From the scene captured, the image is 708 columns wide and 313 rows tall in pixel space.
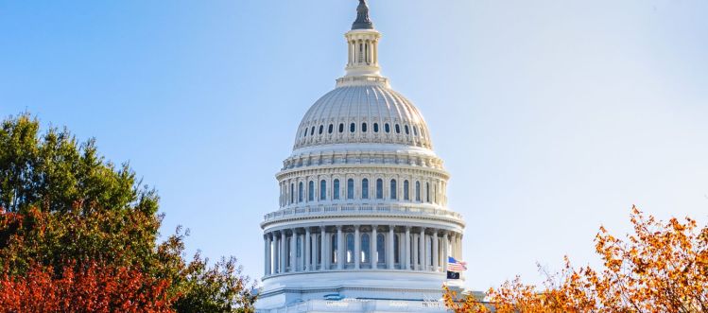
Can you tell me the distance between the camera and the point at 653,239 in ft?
195

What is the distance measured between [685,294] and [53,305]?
976 inches

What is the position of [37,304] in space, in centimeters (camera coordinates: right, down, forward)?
(-1170, 548, 7106)

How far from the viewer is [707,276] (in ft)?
193

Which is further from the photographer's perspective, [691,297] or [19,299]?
[19,299]

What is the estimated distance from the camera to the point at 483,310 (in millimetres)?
68500

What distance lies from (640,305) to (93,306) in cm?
2194

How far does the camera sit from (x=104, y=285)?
249ft

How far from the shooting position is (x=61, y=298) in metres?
73.3

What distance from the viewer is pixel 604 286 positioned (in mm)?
61781

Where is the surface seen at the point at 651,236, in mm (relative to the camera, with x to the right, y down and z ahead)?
(9213, 2486, 59531)

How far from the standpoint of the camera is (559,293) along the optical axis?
66.0m

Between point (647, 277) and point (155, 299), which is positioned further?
point (155, 299)

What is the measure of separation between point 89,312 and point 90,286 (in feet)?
4.55

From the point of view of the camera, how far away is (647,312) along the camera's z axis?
214 feet

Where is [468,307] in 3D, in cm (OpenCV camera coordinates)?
(433, 572, 7281)

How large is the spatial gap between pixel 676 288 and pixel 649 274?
0.92m

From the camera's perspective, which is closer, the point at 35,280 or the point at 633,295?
the point at 633,295

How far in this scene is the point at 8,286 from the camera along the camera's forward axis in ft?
238

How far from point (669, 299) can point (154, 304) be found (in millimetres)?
25865

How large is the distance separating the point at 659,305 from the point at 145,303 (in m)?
25.9
